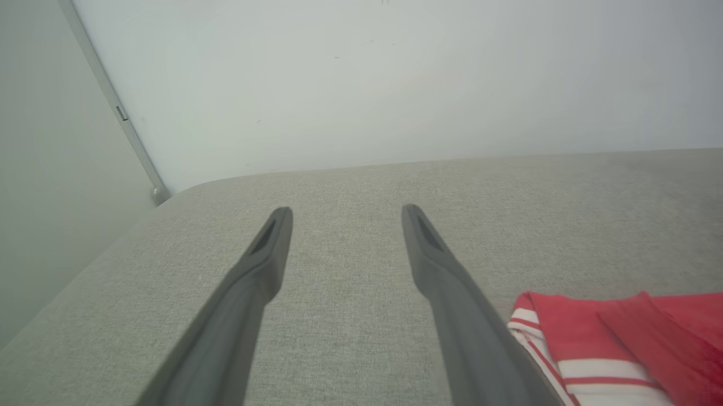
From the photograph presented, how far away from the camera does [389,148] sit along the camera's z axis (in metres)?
0.68

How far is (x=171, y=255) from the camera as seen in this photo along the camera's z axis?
31.6cm

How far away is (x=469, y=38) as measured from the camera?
0.54 m

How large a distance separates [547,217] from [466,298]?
28.6cm

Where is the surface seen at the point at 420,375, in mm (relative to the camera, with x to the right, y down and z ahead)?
(40, 122, 181)

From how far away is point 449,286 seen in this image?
0.07 m

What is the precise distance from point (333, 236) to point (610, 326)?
0.24 meters

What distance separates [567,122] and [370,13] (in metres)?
0.49

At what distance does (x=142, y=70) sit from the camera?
2.045 ft

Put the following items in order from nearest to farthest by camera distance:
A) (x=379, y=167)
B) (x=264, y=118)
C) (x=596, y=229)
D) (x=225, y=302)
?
(x=225, y=302) < (x=596, y=229) < (x=379, y=167) < (x=264, y=118)

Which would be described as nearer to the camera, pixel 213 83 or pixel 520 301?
pixel 520 301

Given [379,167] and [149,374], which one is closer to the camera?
[149,374]

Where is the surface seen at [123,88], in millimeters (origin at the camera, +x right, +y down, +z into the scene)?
(-584, -260, 651)

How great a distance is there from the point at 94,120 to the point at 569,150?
1.10 meters

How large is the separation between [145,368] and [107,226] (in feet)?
2.00

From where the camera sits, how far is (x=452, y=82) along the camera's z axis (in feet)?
1.91

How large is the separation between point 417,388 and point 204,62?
0.71 meters

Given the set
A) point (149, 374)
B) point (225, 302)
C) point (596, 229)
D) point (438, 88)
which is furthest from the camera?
point (438, 88)

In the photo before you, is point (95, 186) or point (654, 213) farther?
point (95, 186)

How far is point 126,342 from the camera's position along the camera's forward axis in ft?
0.73

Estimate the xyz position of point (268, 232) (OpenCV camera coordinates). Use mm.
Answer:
(-32, 13, 94)

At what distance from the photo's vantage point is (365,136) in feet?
2.18

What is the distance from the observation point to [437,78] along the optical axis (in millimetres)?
579
